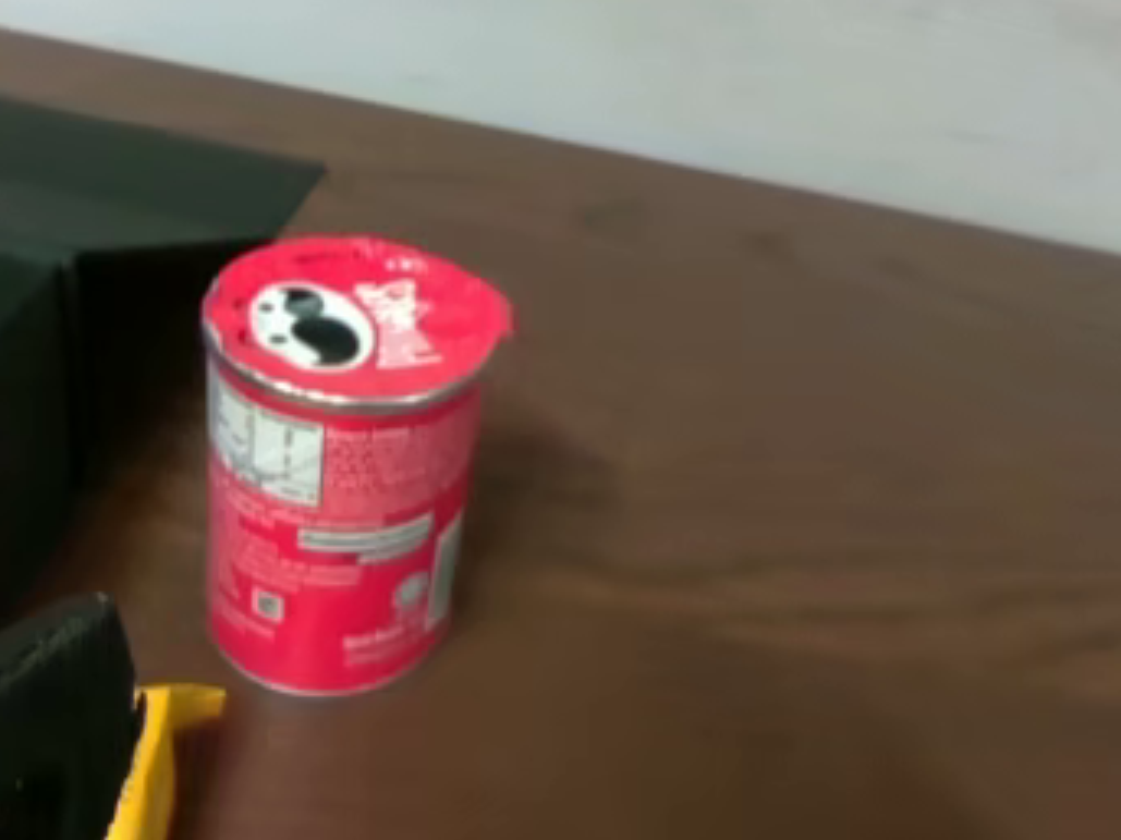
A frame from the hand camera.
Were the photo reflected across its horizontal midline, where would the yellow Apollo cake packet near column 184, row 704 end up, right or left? left
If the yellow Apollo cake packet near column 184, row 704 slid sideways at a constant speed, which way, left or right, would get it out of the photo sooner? left
